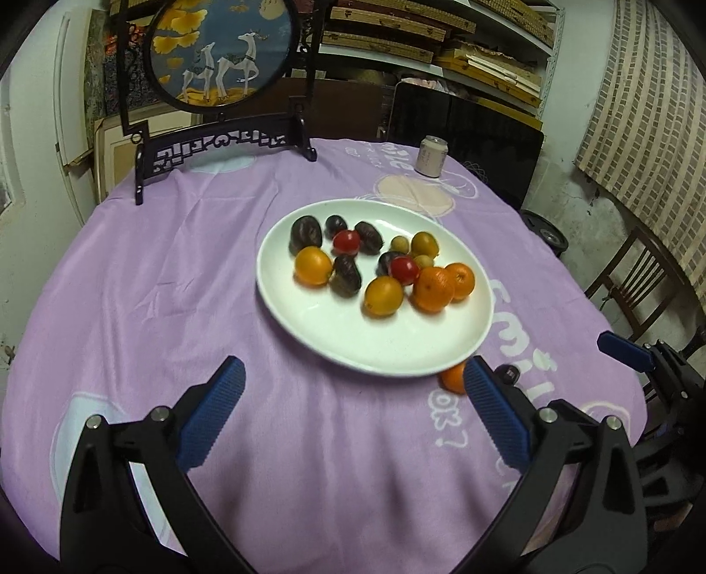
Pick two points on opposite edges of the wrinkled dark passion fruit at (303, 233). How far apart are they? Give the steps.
True size: about 3.7 cm
Edge pixels: (290, 238), (321, 228)
Size in the image = sqrt((321 - 290)^2 + (238 - 228)^2) = 33 px
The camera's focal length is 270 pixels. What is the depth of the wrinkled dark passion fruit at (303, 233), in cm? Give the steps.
Distance = focal length * true size / size in the image = 270 * 3.7 / 33 = 30.3 cm
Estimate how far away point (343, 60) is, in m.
0.966
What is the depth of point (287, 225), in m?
0.307
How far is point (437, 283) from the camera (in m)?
0.259
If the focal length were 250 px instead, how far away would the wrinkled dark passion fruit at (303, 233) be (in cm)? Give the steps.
Distance = focal length * true size / size in the image = 250 * 3.7 / 33 = 28.0 cm
